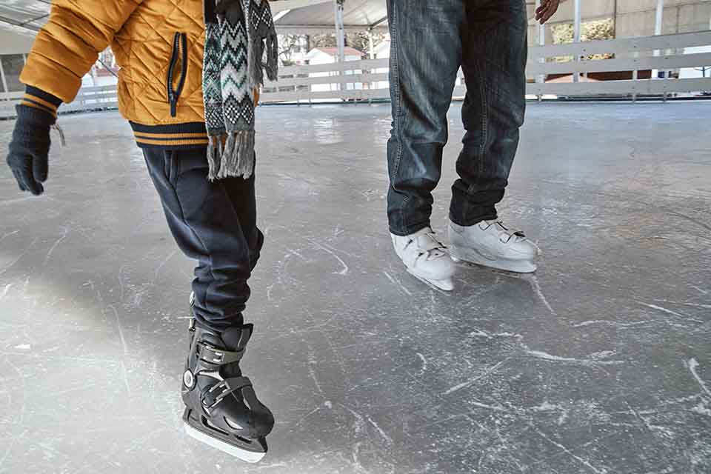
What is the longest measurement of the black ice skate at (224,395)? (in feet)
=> 1
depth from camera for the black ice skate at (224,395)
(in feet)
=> 5
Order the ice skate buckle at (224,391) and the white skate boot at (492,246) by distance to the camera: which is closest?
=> ice skate buckle
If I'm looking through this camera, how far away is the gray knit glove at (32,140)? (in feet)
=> 5
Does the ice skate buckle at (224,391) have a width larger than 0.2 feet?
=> no
